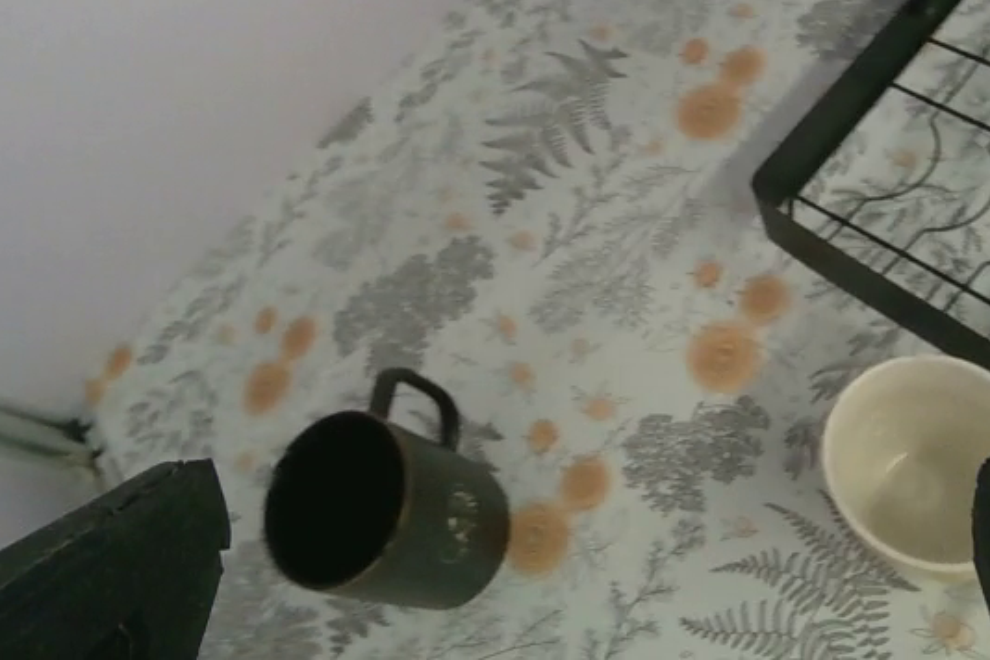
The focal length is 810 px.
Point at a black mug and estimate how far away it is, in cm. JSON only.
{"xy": [336, 531], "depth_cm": 41.6}
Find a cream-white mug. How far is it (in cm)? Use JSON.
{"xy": [926, 418], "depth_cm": 36.5}
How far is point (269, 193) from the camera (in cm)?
66.4
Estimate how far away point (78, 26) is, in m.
0.509
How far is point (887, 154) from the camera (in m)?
0.481
